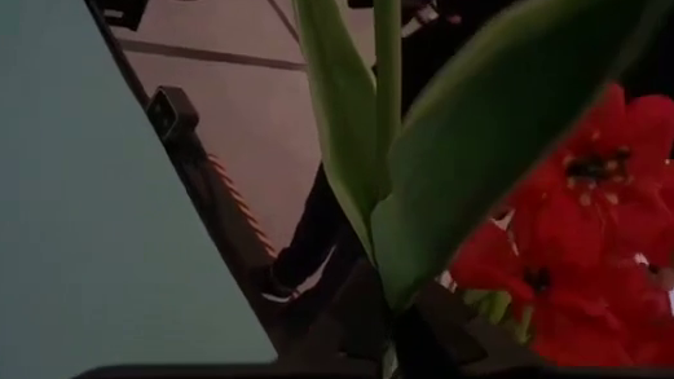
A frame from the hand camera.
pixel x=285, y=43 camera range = 271.7cm.
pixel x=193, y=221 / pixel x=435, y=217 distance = 38.0cm.
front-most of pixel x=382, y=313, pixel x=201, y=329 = Pixel x=382, y=313.
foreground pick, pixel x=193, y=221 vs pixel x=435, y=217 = Pixel x=435, y=217.
